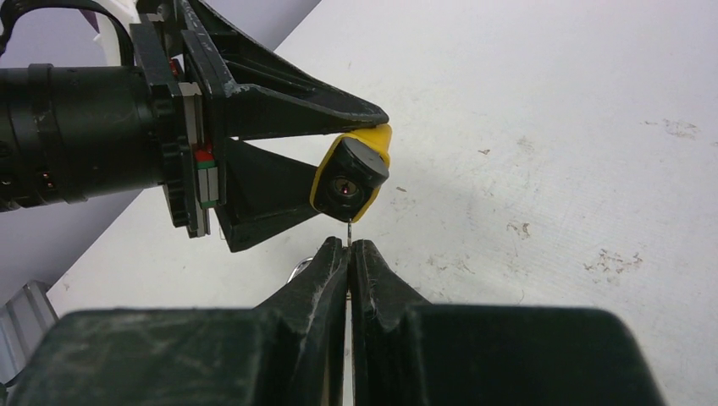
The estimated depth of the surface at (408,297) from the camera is 3.4 inches.
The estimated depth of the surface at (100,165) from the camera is 5.8 inches.
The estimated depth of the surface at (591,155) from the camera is 12.9 inches.
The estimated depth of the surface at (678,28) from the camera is 14.5 inches.
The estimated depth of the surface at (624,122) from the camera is 13.1 inches.
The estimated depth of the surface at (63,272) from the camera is 22.1 inches.
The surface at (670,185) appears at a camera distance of 11.3 inches.
